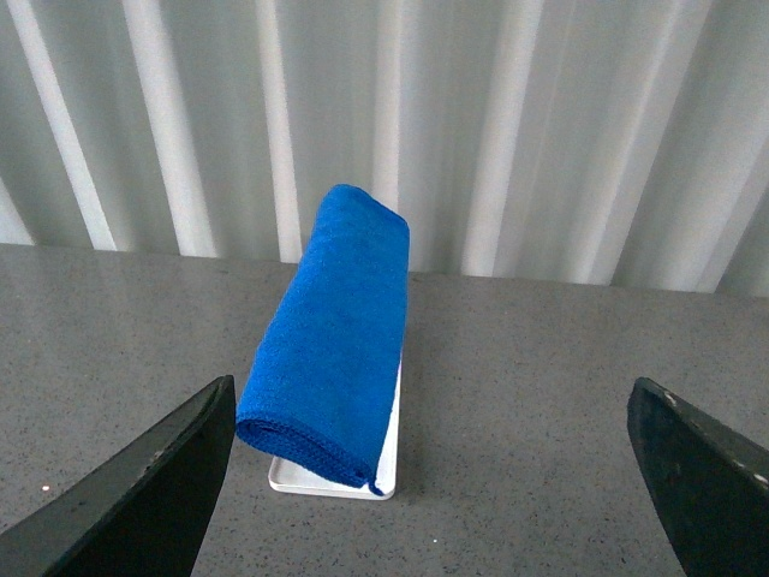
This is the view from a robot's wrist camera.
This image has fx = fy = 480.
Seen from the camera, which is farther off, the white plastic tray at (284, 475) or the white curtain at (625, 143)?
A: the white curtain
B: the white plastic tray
A: the white curtain

